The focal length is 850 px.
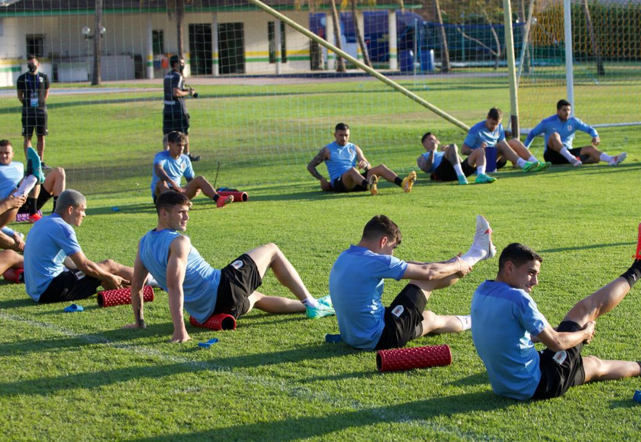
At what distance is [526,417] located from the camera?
4.92 m

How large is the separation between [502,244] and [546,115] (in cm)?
1429

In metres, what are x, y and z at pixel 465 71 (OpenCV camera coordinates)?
(7.48, -7.71, 43.76)

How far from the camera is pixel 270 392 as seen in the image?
17.8ft

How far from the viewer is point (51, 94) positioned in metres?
32.8

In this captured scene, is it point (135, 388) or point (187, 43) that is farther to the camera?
point (187, 43)

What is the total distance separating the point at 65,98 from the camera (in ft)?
104

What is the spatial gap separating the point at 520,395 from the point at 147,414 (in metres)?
2.24

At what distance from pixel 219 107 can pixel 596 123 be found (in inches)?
476

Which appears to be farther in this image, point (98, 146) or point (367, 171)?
point (98, 146)

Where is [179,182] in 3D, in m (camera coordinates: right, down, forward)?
(-2.15, -0.59, 12.92)

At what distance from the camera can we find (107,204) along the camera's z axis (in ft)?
45.0

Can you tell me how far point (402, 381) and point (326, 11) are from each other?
42.2 m

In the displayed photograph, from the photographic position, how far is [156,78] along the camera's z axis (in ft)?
147

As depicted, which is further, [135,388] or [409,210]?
[409,210]

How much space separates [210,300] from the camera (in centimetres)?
686

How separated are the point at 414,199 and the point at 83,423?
8579 millimetres

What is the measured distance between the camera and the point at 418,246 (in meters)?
9.54

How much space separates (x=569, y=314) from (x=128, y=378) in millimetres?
2997

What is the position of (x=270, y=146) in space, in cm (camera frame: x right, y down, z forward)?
(-122, -180, 2058)

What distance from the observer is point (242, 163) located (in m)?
18.0

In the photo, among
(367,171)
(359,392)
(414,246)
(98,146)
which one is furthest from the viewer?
(98,146)

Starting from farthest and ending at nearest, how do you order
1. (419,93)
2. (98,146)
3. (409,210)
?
(419,93)
(98,146)
(409,210)
